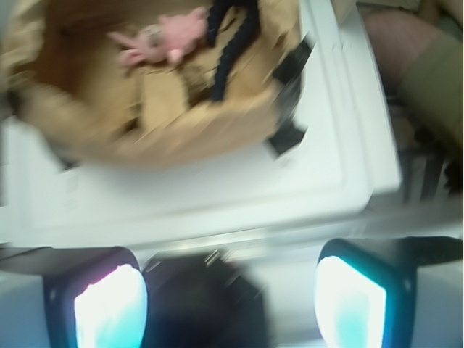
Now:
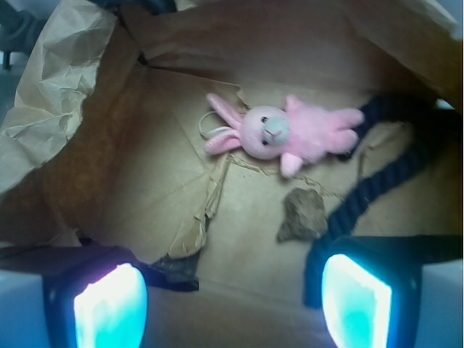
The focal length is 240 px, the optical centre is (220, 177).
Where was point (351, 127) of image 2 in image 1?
[201, 19]
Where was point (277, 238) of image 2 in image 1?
[187, 107]
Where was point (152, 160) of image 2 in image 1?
[91, 91]
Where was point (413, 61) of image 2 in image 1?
out of view
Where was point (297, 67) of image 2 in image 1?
out of view
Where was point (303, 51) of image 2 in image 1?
out of view
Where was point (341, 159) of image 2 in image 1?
[211, 46]
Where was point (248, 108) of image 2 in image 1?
[140, 35]
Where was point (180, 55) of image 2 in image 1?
[85, 20]
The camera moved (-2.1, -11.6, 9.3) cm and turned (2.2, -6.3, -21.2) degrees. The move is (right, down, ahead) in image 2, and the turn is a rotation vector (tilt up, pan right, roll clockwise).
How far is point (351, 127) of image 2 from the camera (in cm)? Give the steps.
Same point in image 1: (201, 19)
Lens distortion: too large to triangulate
Depth by eye ≈ 15.7 cm
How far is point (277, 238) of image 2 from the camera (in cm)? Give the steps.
Same point in image 1: (187, 107)
Lens distortion: small
Without the rotation = (187, 107) rotated by (-2.2, 6.3, 21.2) degrees = (239, 115)
Disparity in y = 115 − 238 = -123 px
Pixels from centre = 115 − 177 = -62 px
Depth = (focal length × move down − pixels from centre × move ahead) ÷ disparity = (240 × (-11.6) − (-62) × 9.3) ÷ (-123) = (-2784 − (-576.6)) ÷ (-123) = -2207.4 ÷ (-123) = 17.9 cm
